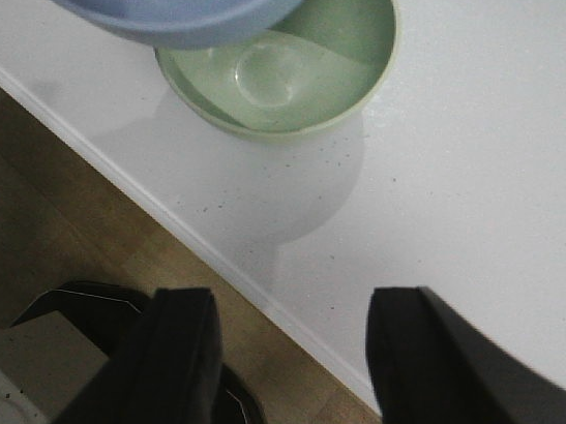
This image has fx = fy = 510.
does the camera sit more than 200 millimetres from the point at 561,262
yes
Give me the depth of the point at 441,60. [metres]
roughly 0.341 metres
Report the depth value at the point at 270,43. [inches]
roughly 12.9 inches
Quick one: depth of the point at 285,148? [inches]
roughly 12.7 inches
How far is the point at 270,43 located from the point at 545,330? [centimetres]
roughly 23.8 centimetres
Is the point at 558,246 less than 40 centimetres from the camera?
yes
